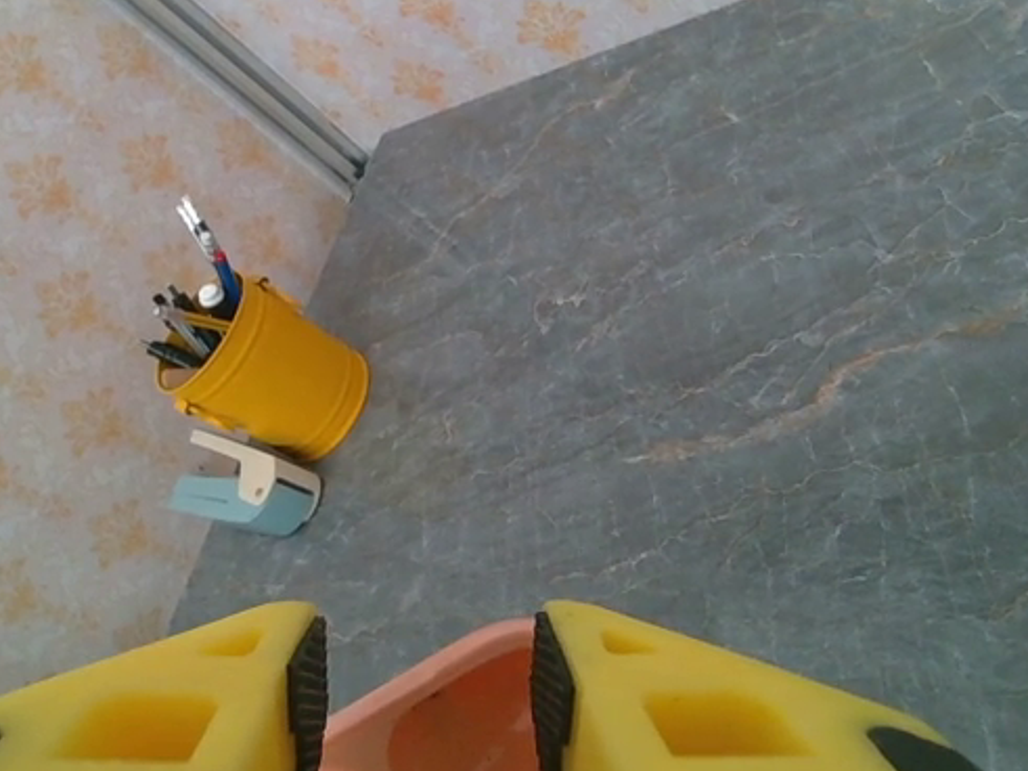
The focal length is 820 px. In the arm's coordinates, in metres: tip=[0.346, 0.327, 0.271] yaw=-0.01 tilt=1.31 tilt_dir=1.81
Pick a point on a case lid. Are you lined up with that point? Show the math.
Case lid: pixel (430, 757)
Where the gripper would land if lowered straight down: (465, 654)
Gap right in the image: about -0.011 m
Gap up in the image: about -0.008 m
Image right, in the arm's axes = (cos(yaw), sin(yaw)) = (cos(-0.01), sin(-0.01)) = (1.000, -0.010)
Image up, in the arm's axes = (-sin(yaw), cos(yaw)) = (0.010, 1.000)
Move = gap right * image right + gap up * image up = -0.011 * (1.000, -0.010) + (-0.008) * (0.010, 1.000) = (-0.011, -0.008) m
New position = tip + move = (0.346, 0.327) + (-0.011, -0.008) = (0.335, 0.319) m
Length of the move = sqrt((-0.011)^2 + (-0.008)^2) = 0.014 m
Lined up (within 0.02 m)? 0.014 < 0.02, so yes
